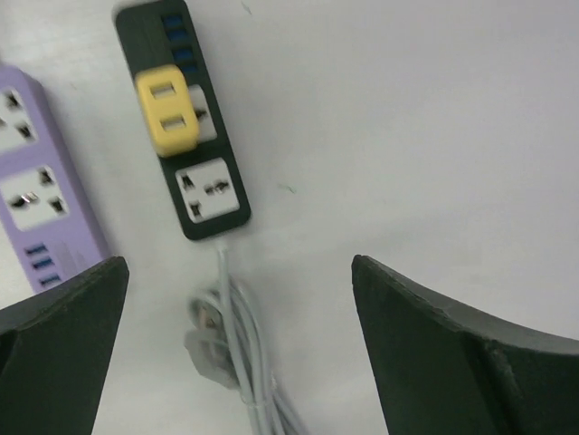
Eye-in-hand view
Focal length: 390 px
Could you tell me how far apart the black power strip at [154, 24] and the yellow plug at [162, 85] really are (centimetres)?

6.6 centimetres.

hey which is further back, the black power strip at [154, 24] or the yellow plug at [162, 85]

The black power strip.

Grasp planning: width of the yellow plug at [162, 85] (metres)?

0.026 metres.

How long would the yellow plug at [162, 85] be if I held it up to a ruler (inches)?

1.8 inches.

